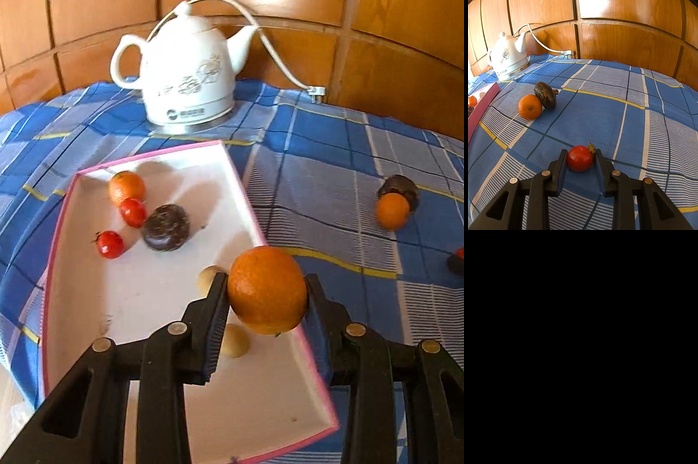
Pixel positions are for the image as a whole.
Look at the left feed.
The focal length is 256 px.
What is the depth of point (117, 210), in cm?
24.1
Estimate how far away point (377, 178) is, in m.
0.317
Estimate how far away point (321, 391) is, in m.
0.119
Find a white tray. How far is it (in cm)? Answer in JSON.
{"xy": [59, 298], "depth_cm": 15.7}
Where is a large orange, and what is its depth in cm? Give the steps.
Location: (266, 290)
Opposite edges: (230, 302), (304, 278)
Span in the image = sqrt((304 - 230)^2 + (302 - 278)^2) = 78 px
Physical span: about 3.3 cm
Depth = focal length * physical span / span in the image = 256 * 3.3 / 78 = 10.8 cm
